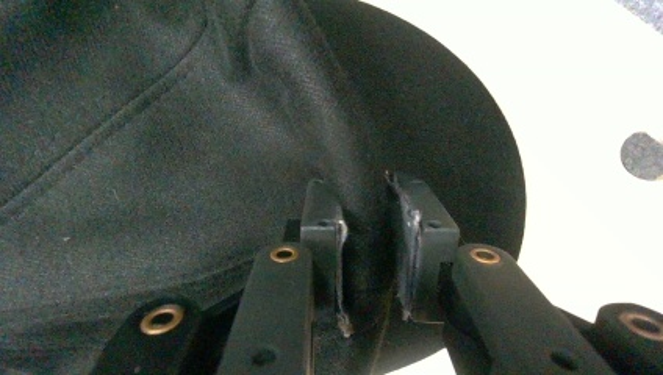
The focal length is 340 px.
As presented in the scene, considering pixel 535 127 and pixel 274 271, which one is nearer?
pixel 274 271

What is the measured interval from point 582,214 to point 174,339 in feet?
1.20

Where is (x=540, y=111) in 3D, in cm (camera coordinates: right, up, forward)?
(19.9, 7.3, 31.9)

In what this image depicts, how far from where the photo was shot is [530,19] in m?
0.32

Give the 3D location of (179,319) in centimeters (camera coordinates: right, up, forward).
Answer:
(-2.7, -2.3, 6.0)

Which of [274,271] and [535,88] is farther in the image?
[535,88]

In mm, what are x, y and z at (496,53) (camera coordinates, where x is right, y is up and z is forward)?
(161, 131, 327)

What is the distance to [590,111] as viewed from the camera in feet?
1.02

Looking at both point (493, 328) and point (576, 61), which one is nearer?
point (493, 328)

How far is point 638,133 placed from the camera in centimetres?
30.5

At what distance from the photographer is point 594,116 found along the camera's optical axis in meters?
0.31

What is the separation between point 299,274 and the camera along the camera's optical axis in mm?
70

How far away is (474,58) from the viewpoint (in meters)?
0.33

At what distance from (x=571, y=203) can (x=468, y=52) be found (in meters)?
0.17

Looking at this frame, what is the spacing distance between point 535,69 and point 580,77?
1.58 inches

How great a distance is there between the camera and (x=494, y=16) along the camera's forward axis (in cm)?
32.8

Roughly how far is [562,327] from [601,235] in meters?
0.33

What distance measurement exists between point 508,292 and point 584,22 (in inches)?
14.55

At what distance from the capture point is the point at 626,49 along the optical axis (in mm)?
309

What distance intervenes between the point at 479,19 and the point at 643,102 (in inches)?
6.50

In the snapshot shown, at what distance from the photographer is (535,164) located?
1.048 feet
